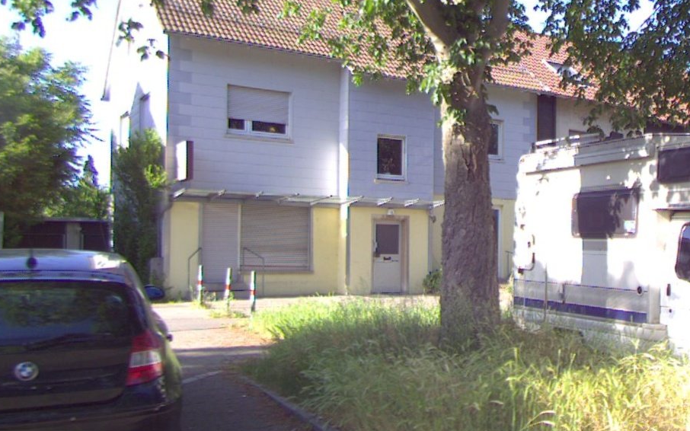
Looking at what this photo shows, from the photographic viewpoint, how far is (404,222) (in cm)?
2250

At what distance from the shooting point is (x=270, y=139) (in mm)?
21438

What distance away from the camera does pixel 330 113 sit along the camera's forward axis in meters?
22.2

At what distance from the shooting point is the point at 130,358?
182 inches

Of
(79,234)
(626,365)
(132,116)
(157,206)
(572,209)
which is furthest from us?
(79,234)

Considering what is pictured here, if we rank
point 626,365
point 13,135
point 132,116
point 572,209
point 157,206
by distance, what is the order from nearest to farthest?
point 626,365, point 572,209, point 13,135, point 157,206, point 132,116

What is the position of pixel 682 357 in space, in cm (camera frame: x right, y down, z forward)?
(299, 122, 625)

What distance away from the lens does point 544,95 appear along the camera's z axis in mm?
25397

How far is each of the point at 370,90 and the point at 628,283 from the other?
1491 centimetres

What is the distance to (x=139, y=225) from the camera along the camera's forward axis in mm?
21383

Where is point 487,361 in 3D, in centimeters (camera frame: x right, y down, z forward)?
(118, 116, 606)

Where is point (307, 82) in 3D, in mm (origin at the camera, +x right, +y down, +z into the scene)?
(-973, -3614, 21923)

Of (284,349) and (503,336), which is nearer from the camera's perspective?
(503,336)

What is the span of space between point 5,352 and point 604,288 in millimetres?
6278

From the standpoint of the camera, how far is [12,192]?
2010 cm

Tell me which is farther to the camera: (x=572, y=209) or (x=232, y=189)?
(x=232, y=189)

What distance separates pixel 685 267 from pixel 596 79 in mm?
4514

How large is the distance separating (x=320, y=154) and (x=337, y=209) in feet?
5.20

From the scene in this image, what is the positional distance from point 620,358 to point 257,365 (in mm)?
3887

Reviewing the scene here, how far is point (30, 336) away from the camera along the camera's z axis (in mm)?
4478

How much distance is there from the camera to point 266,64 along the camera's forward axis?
2147cm

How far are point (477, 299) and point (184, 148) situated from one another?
43.3 feet

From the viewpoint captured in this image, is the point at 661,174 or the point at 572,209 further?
the point at 572,209
